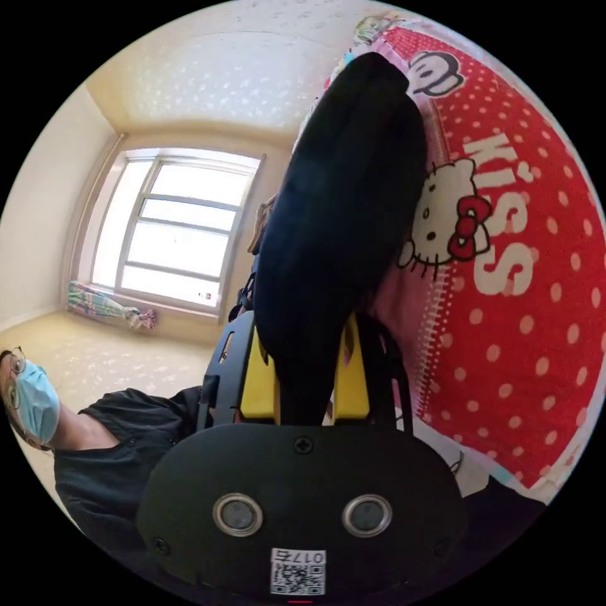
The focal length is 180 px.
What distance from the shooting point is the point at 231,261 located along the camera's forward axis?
72.49 inches

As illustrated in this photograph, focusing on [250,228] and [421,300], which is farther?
[250,228]

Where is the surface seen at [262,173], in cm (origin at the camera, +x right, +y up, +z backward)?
(-46.7, 154.5, -163.2)

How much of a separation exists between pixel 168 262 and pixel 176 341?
3.120 ft

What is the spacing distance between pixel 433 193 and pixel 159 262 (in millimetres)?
2496

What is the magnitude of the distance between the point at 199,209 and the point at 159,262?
2.672 feet

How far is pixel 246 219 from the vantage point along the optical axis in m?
1.738

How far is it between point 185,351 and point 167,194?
6.341ft

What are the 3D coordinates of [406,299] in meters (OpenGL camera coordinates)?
(0.076, 0.008, -0.119)

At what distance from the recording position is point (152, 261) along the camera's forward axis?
1.657m

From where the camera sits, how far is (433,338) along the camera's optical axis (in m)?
0.094

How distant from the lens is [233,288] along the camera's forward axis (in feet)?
6.362

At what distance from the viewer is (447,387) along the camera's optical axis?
0.082 meters

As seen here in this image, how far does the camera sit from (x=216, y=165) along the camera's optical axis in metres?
1.646

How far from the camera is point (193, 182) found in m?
1.633

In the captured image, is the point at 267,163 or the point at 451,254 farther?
the point at 267,163

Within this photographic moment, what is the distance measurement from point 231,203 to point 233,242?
59.7cm

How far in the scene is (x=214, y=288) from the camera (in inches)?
77.04

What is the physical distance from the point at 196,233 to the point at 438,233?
7.710 feet

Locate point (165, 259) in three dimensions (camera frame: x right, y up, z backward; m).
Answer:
(-1.677, 0.611, -1.711)

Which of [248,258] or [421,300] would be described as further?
[248,258]
